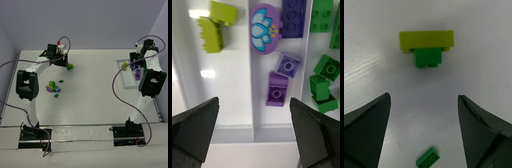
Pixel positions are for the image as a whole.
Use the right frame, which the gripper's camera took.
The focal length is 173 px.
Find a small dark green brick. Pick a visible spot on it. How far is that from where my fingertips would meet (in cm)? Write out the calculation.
Where the fingertips would meet: pixel (423, 97), depth ≈ 14.9 cm
Small dark green brick: pixel (427, 160), depth ≈ 23.6 cm
Ahead = object depth - fingertip depth = 23.6 - 14.9 = 8.7 cm
Right of the fingertips ≈ 0.2 cm
Down from the fingertips ≈ 9.7 cm
Distance = sqrt(ahead^2 + right^2 + down^2) = sqrt(8.7^2 + 0.2^2 + 9.7^2) = 13.0 cm
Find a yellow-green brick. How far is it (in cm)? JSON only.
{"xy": [426, 39], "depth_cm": 19.7}
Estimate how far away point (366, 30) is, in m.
0.211
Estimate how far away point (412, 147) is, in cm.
24.0
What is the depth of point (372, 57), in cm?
21.6
